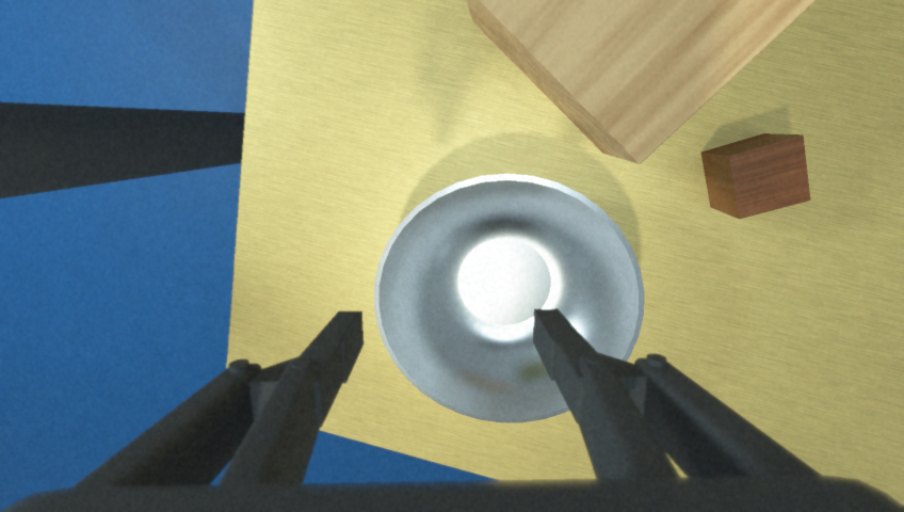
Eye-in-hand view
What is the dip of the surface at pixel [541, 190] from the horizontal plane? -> 66°
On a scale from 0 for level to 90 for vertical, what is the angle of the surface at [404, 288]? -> 53°
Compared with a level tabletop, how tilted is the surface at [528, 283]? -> 0°
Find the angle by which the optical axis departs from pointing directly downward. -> 18°
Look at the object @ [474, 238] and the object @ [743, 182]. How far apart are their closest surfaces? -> 6.0 cm
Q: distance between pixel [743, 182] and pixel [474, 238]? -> 15.3 cm
